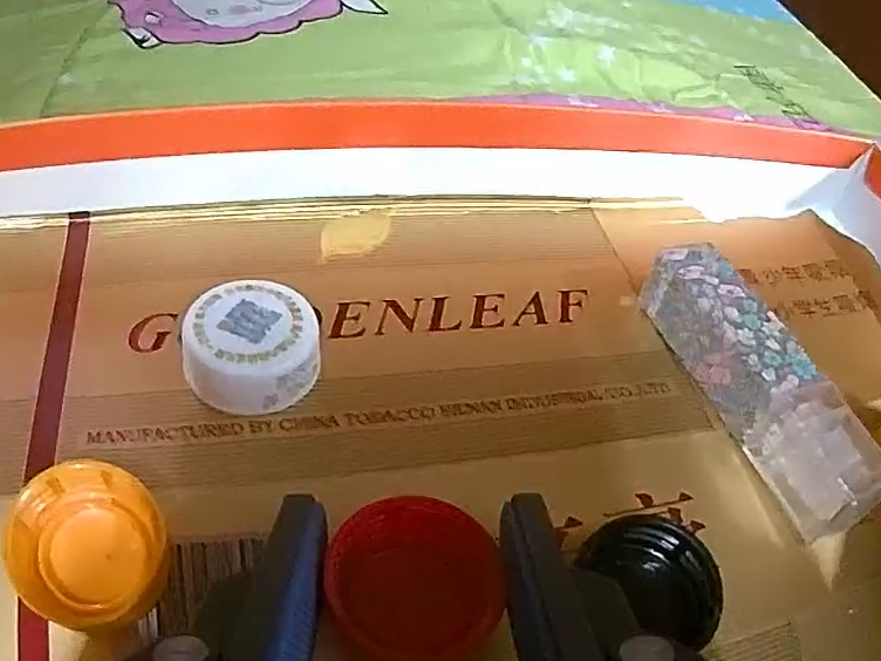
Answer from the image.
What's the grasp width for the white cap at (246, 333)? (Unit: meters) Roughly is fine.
0.03 meters.

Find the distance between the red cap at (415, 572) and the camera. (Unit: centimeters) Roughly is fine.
12 centimeters.

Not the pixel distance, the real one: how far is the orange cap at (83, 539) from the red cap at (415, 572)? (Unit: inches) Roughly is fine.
2 inches.

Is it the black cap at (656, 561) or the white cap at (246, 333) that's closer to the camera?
The black cap.

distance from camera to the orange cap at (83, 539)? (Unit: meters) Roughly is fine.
0.11 meters.

